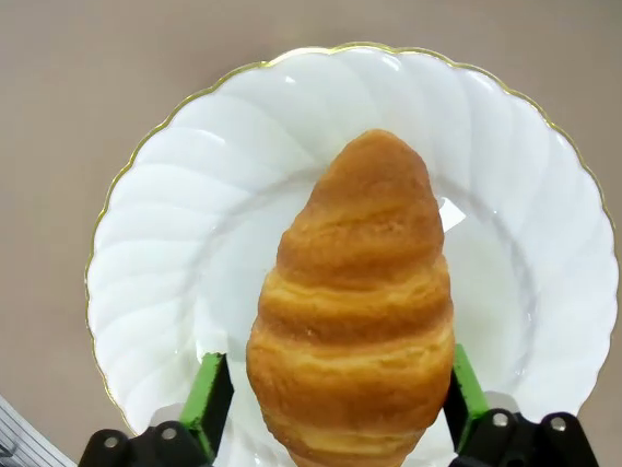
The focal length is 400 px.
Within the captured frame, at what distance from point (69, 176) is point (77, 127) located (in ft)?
0.069

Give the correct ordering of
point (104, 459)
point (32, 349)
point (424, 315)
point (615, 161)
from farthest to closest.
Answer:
point (32, 349) > point (615, 161) > point (424, 315) > point (104, 459)

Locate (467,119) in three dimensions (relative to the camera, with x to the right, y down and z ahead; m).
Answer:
(0.050, -0.037, 0.116)

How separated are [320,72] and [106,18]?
9.1 cm

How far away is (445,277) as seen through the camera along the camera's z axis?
0.112 metres

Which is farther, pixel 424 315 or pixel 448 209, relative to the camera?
pixel 448 209

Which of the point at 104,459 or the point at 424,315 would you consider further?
the point at 424,315

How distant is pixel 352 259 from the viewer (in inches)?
4.12

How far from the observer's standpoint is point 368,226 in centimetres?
10.4

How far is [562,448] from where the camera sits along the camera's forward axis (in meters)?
0.072

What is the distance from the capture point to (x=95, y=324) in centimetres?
14.4

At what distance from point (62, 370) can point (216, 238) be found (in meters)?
0.125

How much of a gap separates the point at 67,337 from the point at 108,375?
0.036 m

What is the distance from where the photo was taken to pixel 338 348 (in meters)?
0.104

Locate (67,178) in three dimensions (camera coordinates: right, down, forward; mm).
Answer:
(-102, -24, 143)

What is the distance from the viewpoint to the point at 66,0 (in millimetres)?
123

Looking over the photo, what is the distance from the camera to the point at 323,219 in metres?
0.111

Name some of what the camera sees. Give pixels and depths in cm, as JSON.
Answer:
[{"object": "round white plate", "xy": [180, 199], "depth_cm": 13.1}, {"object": "golden-brown croissant", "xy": [352, 310], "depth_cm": 10.4}]
